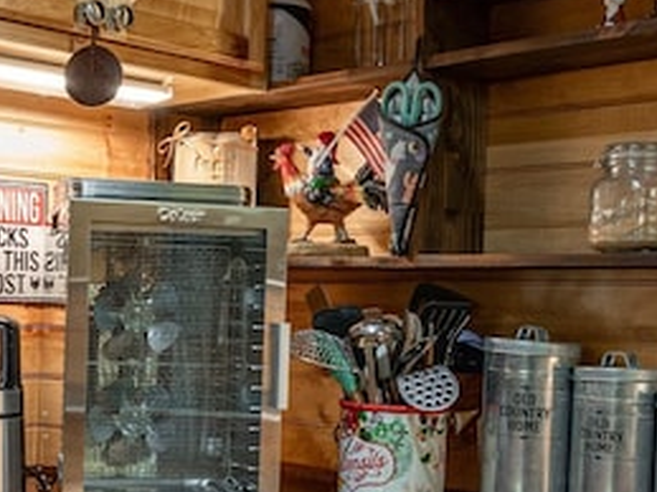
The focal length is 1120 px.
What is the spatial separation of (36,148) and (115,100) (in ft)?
0.68

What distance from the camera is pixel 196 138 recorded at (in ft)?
7.21

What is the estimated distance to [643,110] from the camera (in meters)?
1.87

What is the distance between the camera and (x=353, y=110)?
2137 mm

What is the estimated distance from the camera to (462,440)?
1999 millimetres

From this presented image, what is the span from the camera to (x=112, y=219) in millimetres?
1700

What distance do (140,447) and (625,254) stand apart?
0.80 meters

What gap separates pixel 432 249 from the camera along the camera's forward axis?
1.92 meters

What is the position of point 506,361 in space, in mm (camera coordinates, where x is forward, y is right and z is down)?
(1790, 271, 180)

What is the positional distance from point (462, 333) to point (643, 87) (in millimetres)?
484

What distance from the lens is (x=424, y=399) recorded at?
1.82 m

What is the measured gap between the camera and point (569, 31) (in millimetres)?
1862

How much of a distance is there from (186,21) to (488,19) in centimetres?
53

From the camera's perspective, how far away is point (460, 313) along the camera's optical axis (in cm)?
192

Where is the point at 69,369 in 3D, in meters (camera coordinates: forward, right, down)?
(1.68, -0.40, 0.19)

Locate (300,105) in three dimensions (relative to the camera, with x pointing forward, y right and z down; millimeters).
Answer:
(2220, -58, -275)

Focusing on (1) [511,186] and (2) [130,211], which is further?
(1) [511,186]

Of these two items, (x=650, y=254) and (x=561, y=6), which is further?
(x=561, y=6)

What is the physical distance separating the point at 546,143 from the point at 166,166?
2.53 feet

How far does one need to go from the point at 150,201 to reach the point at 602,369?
723mm

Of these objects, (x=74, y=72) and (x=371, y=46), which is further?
(x=371, y=46)
